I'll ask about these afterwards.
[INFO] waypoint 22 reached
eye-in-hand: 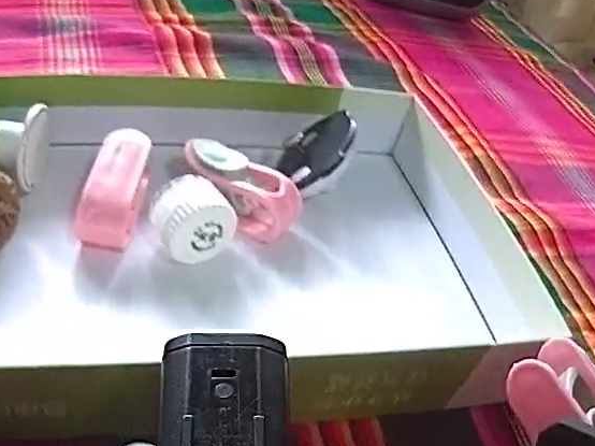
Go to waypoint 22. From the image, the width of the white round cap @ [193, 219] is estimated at 3.0 centimetres.
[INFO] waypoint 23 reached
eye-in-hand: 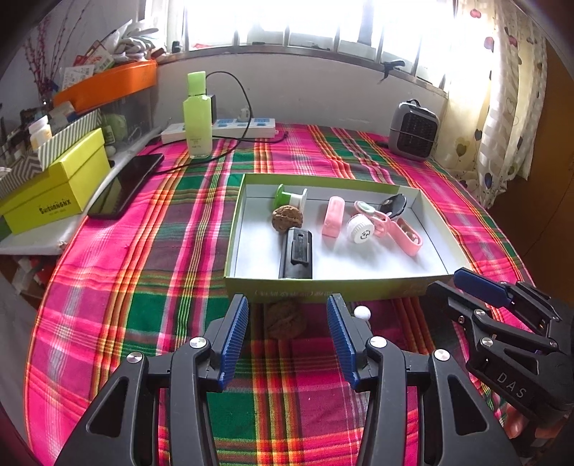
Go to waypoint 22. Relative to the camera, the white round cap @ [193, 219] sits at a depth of 22.4 centimetres.
